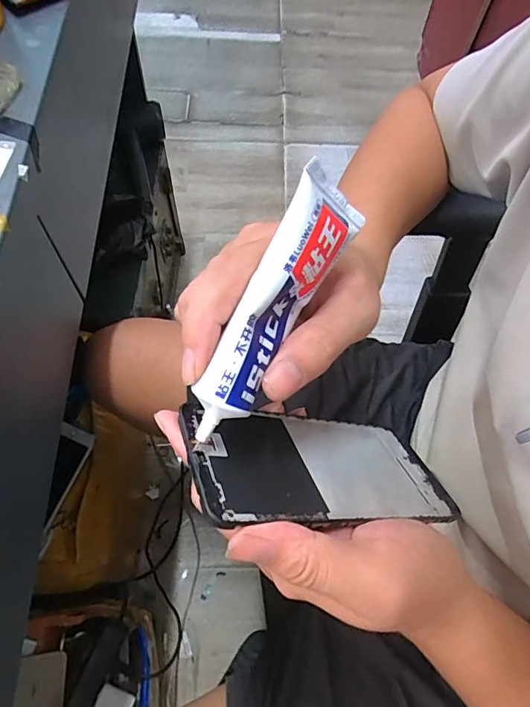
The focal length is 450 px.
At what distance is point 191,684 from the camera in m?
0.767

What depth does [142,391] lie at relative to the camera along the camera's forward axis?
47.5cm

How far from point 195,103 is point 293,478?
1.565m

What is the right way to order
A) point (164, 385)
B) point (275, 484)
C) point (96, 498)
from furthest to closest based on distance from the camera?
point (96, 498), point (164, 385), point (275, 484)

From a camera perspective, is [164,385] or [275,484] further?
[164,385]

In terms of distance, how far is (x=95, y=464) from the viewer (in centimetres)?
64.5

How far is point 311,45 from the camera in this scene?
5.200 ft

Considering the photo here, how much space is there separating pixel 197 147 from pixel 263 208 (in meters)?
0.332

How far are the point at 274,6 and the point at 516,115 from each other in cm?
184.3

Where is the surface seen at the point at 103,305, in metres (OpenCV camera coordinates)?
(-0.269, -0.080, 0.745)

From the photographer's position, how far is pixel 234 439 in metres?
0.219

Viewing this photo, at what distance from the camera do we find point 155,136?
84.6cm

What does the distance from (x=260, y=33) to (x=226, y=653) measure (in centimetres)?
191.7

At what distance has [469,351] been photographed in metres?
0.376

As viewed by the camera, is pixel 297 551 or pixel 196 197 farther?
pixel 196 197

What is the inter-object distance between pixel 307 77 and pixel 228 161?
1.564 feet

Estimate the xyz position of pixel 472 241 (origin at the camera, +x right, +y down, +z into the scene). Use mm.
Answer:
(239, -129, 514)

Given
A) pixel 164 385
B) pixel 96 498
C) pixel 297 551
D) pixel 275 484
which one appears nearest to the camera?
pixel 297 551

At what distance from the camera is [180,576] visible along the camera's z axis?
84.0cm

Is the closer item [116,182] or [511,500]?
[511,500]

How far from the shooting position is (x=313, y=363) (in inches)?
8.03

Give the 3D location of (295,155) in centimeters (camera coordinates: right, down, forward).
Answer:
(9.0, -59.2, 133.6)

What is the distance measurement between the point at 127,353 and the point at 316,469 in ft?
1.010
